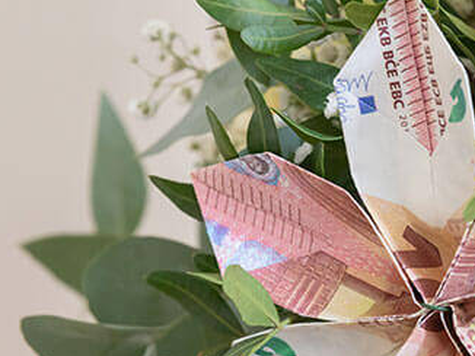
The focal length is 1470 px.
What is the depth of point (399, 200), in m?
0.364
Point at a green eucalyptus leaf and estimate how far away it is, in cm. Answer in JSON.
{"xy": [115, 177], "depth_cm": 41.5}
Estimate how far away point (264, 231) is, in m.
0.365
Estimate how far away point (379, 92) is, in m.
0.356
